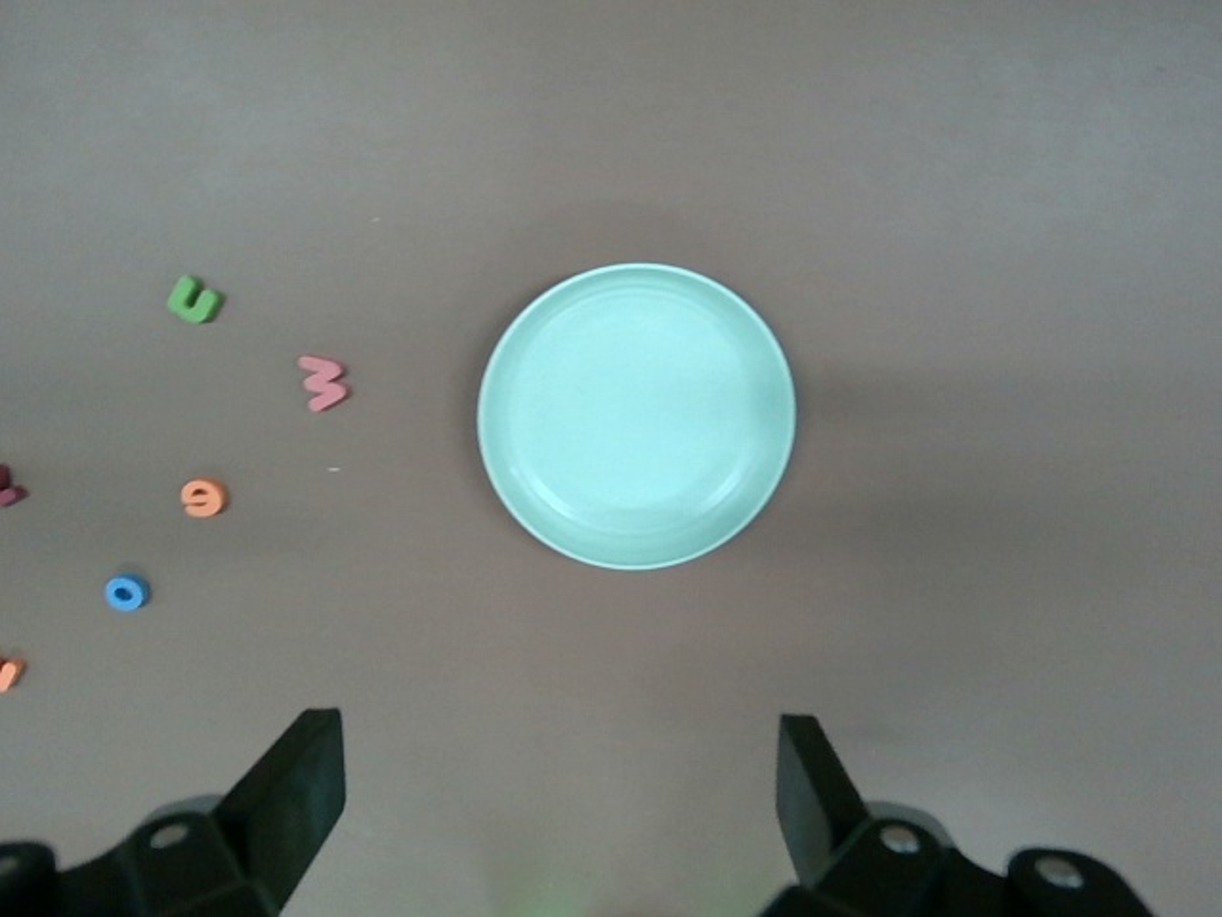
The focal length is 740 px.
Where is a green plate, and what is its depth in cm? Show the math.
Location: (634, 415)
Edges: (476, 417), (795, 417)
Size in the image = 795 - 476 = 319 px
Real size ≈ 20.0 cm
Depth = focal length × real size / size in the image = 740 × 20.0 / 319 = 46.4 cm
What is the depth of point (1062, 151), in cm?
45.2
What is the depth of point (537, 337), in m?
0.461
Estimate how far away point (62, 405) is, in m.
0.470
